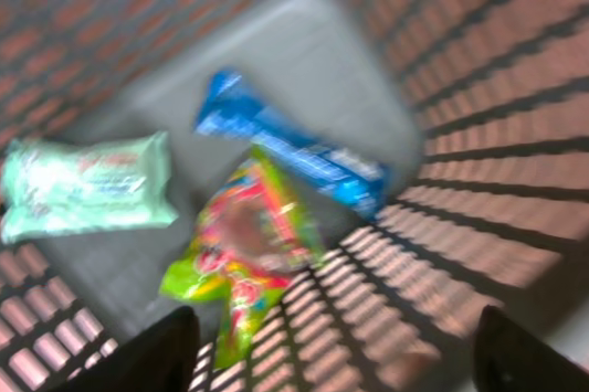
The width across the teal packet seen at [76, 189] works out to 0.072 metres.
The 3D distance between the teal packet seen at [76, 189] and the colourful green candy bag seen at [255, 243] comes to 0.158 metres.
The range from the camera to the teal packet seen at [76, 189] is 0.302 metres.
